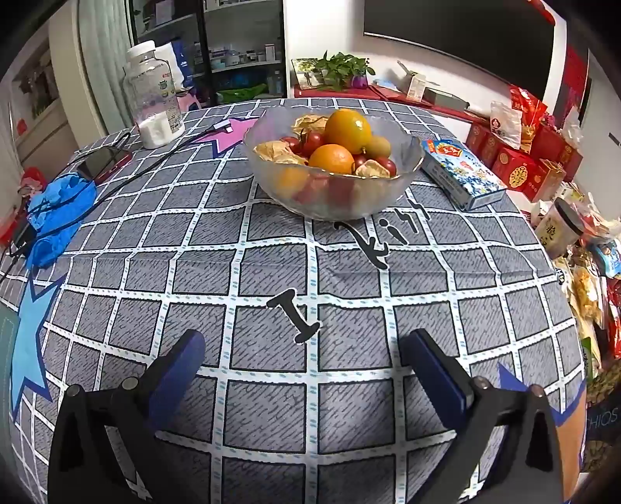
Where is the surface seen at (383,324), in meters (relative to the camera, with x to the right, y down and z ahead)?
(0.040, 0.032, 0.117)

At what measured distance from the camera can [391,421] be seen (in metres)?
0.087

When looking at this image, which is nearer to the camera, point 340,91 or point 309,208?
point 309,208

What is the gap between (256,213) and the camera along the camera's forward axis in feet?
0.543

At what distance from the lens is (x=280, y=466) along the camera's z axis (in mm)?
75

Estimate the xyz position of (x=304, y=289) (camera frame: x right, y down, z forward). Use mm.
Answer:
(-1, 14, 130)

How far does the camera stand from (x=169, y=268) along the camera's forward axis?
13.8 centimetres

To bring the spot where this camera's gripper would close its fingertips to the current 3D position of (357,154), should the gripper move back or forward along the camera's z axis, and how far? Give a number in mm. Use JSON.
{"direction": "forward", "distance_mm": 27}

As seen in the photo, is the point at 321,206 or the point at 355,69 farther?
the point at 355,69

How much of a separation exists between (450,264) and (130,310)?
0.212 meters

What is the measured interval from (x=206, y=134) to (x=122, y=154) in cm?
14.2

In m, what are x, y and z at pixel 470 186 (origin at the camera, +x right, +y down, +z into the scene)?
(0.142, -0.067, 0.162)

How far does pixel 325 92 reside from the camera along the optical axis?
1.272 m

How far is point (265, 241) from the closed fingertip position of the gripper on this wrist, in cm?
5.9

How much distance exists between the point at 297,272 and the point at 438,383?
0.308ft

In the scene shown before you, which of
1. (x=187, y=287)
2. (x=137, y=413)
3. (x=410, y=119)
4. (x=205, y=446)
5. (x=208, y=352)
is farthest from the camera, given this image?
(x=410, y=119)

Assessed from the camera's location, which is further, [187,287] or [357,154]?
[357,154]

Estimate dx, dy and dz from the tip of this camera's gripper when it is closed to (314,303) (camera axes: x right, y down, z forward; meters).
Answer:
(0.005, -0.014, -0.006)

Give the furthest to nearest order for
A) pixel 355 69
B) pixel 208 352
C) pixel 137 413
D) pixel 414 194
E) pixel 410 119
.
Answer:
pixel 355 69 > pixel 410 119 > pixel 414 194 > pixel 208 352 > pixel 137 413

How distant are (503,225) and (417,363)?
0.570 ft

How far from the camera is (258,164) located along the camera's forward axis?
129 millimetres

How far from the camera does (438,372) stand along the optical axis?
73 millimetres

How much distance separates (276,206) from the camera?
6.65 inches

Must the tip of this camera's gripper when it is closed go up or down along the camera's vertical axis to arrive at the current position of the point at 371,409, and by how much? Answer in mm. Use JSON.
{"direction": "down", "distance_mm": 32}

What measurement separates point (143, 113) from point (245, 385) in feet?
1.110

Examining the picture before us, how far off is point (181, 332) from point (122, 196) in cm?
19.0

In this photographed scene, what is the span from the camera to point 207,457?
0.075 m
